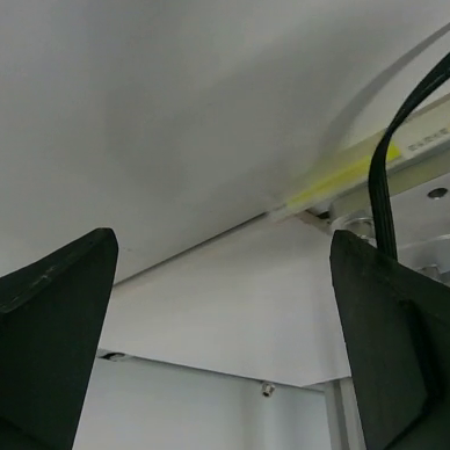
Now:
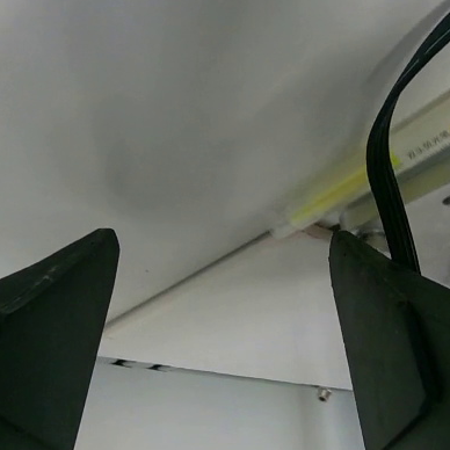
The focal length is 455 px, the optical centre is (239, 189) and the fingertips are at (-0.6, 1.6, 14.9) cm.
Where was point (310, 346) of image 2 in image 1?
[268, 336]
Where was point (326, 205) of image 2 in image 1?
[323, 193]
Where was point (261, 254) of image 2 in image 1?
[247, 238]
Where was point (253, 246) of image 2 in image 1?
[240, 230]
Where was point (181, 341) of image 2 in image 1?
[146, 326]
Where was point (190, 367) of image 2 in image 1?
[147, 355]
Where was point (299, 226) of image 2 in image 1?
[294, 211]
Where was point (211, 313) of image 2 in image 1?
[184, 297]
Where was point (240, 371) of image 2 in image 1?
[194, 362]
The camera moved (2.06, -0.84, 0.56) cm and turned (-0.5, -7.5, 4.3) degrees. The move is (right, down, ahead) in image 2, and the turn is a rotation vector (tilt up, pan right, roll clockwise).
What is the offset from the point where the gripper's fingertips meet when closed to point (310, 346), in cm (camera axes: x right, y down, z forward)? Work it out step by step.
In image 1: (268, 336)
Lens distortion: small
With the camera's turn undone = (268, 336) rotated by (0.5, 7.5, -4.3) degrees = (340, 329)
Disparity in x = 340 - 310 = 30 px
Pixels from centre = 340 - 239 = 101 px
Depth = (focal length * move right - pixels from centre * move ahead) / disparity = (455 * 2.06 - 101 * 0.56) / 30 = (937.3 - 56.56) / 30 = 880.74 / 30 = 29.4 cm
Right of the camera = (x - centre x) * depth / focal length = (310 - 239) * 29.4 / 455 = 4.6 cm
Down from the camera = (y - centre y) * depth / focal length = (346 - 189) * 29.4 / 455 = 10.1 cm
Offset = (right, down, depth) - fingertips = (4.6, 10.1, 29.4) - (-0.6, 1.6, 14.9) = (5.2, 8.5, 14.5) cm
Would the fingertips close on that exact spot? no
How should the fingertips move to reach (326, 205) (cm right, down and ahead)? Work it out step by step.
In image 1: (323, 193)
Lens distortion: small
With the camera's turn undone = (323, 193) rotated by (0.5, 7.5, -4.3) degrees = (386, 180)
Disparity in x = 386 - 326 = 60 px
Pixels from centre = 386 - 239 = 147 px
Depth = (focal length * move right - pixels from centre * move ahead) / disparity = (455 * 2.06 - 147 * 0.56) / 60 = (937.3 - 82.32) / 60 = 854.98 / 60 = 14.2 cm
Right of the camera = (x - centre x) * depth / focal length = (326 - 239) * 14.2 / 455 = 2.7 cm
Down from the camera = (y - centre y) * depth / focal length = (205 - 189) * 14.2 / 455 = 0.5 cm
Offset = (right, down, depth) - fingertips = (2.7, 0.5, 14.2) - (-0.6, 1.6, 14.9) = (3.3, -1.1, -0.7) cm
Would the fingertips close on that exact spot? maybe
